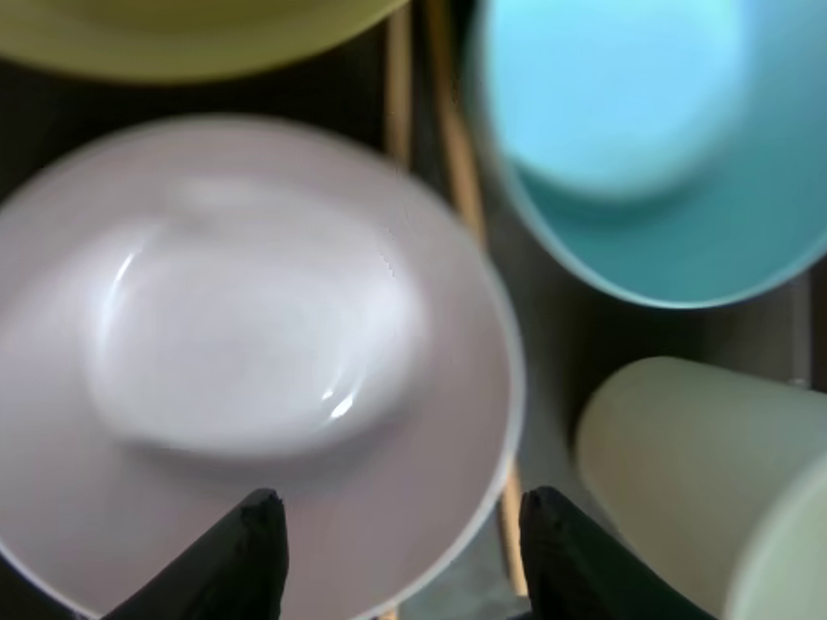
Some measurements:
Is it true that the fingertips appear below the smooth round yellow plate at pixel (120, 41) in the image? yes
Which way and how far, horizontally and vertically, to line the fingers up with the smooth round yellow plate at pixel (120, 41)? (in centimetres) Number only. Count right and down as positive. (-6.6, -7.2)
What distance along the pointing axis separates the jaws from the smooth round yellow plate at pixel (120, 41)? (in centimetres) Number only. 7.9
